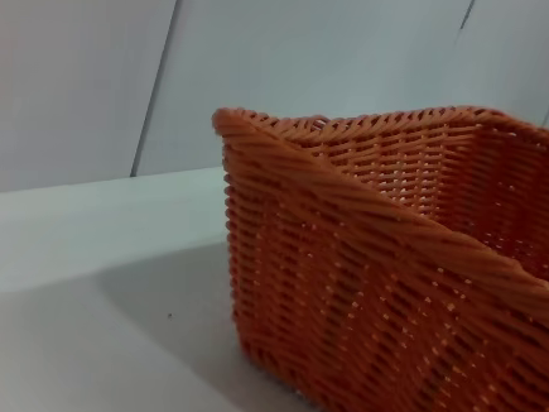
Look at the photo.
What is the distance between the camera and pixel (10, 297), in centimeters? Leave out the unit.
35.5

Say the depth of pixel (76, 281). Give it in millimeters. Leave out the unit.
387

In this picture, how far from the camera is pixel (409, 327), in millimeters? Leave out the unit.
298

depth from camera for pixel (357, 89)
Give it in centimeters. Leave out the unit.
67.5

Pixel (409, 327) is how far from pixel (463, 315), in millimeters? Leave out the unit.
27

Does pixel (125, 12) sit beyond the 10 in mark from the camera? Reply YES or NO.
YES.

